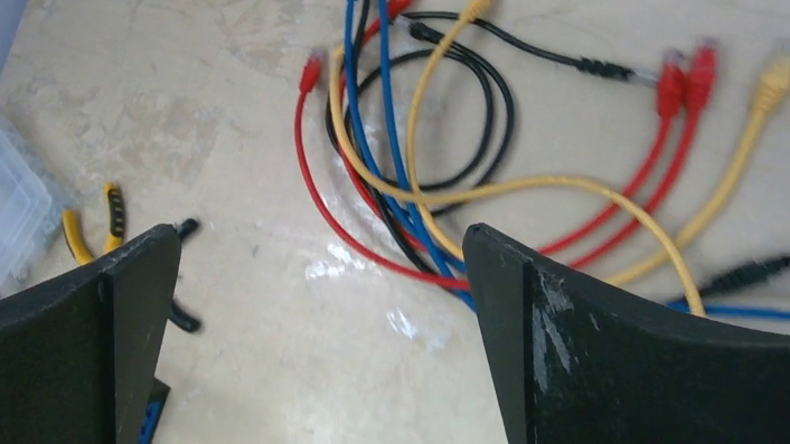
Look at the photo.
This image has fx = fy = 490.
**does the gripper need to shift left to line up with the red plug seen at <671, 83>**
No

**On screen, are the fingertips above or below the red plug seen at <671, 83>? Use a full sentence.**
The fingertips appear below the red plug seen at <671, 83> in the picture.

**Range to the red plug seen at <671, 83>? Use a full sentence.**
In this image, the depth of the red plug seen at <671, 83> is roughly 0.292 metres.

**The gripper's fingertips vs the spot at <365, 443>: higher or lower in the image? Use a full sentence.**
The gripper's fingertips are higher in the image.

